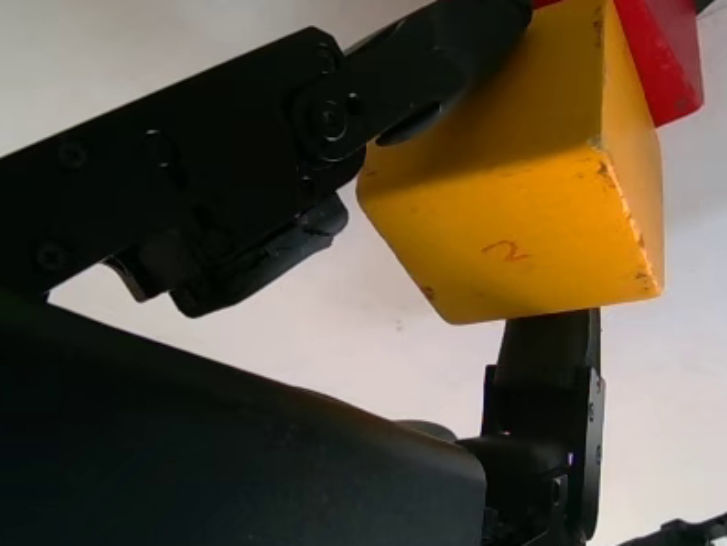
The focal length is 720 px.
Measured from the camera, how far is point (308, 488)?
7.0cm

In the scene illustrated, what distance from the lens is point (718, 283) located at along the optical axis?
269mm

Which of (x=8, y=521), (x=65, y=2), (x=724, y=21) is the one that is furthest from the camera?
(x=65, y=2)

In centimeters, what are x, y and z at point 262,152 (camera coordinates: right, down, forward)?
(-1.2, -1.5, 9.0)

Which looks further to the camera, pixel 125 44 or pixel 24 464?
pixel 125 44

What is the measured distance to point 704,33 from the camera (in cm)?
19.2

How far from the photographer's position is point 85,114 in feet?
0.919

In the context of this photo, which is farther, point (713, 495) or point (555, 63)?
point (713, 495)

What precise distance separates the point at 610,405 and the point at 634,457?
0.194ft

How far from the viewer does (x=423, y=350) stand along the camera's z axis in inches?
14.15

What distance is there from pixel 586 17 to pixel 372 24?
0.107 metres

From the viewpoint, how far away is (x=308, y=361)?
39.8 centimetres

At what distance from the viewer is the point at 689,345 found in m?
0.303

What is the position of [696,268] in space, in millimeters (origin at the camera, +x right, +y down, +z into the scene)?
(127, -2, 265)

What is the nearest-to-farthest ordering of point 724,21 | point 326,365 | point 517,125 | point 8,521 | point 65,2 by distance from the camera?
1. point 8,521
2. point 517,125
3. point 724,21
4. point 65,2
5. point 326,365

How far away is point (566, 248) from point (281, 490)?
7.3cm

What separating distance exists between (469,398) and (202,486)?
13.24 inches

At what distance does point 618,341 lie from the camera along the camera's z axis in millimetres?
314

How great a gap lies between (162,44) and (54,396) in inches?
8.29

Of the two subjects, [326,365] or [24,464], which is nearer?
[24,464]

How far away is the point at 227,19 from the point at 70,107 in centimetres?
8.5

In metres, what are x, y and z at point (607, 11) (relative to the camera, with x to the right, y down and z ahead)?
(0.042, -0.045, 0.122)

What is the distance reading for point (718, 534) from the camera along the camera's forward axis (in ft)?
0.841
